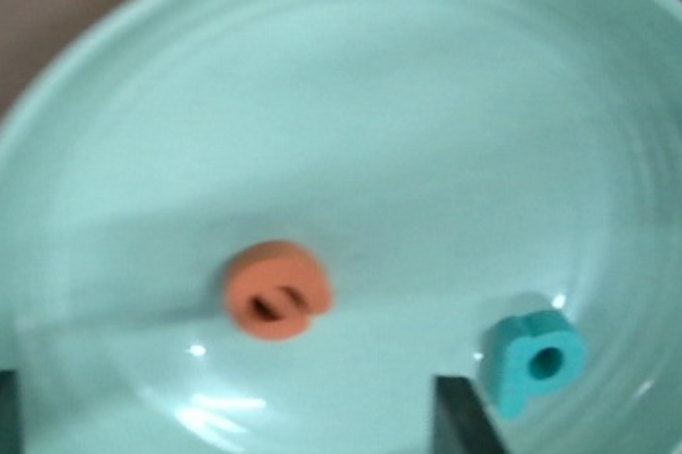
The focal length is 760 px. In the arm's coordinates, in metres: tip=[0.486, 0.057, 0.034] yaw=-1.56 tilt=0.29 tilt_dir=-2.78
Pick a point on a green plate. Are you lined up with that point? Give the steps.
Green plate: at (462, 107)
Going straight down, the gripper lands at: (224, 307)
Gap right in the image ≈ 0.060 m
Gap up in the image ≈ 0.050 m
Image right, in the arm's axes = (cos(yaw), sin(yaw)) = (cos(-1.56), sin(-1.56)) = (0.011, -1.000)
Image up, in the arm's axes = (-sin(yaw), cos(yaw)) = (1.000, 0.011)
Move = gap right * image right + gap up * image up = 0.060 * (0.011, -1.000) + 0.050 * (1.000, 0.011) = (0.051, -0.059) m
Target = tip + move = (0.486, 0.057) + (0.051, -0.059) = (0.537, -0.002) m
Distance to move = sqrt(0.051^2 + (-0.059)^2) = 0.078 m
Lined up (within 0.02 m)? 0.078 >= 0.02, so no
